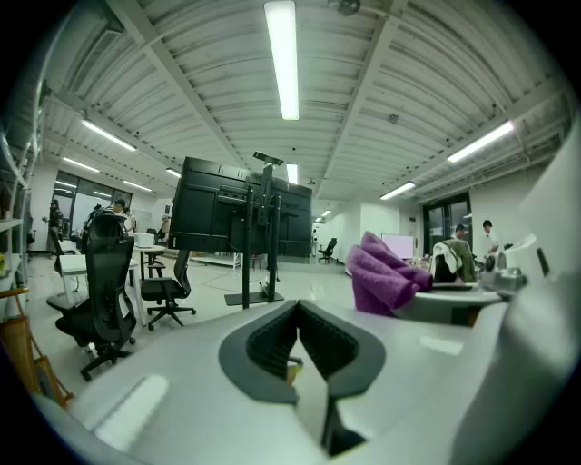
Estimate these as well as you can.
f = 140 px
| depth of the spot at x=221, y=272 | 354.6 cm |
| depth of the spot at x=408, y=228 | 367.2 cm |
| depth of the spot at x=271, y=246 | 100.0 cm |
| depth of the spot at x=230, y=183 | 96.7 cm |
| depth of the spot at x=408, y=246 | 163.0 cm |
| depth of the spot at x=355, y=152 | 224.4 cm |
